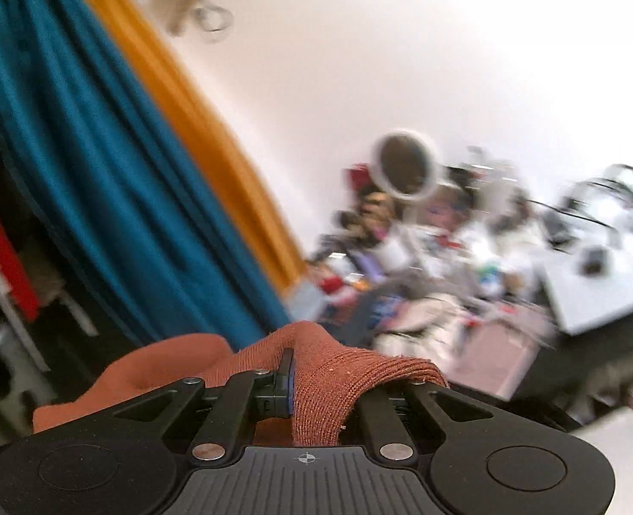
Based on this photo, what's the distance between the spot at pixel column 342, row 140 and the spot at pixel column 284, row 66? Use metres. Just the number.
0.321
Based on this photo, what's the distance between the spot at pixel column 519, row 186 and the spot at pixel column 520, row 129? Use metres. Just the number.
0.169
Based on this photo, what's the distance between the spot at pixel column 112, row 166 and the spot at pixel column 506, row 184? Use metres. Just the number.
0.978
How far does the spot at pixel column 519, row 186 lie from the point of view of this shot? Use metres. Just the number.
0.789
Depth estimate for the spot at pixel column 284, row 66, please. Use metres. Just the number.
0.919
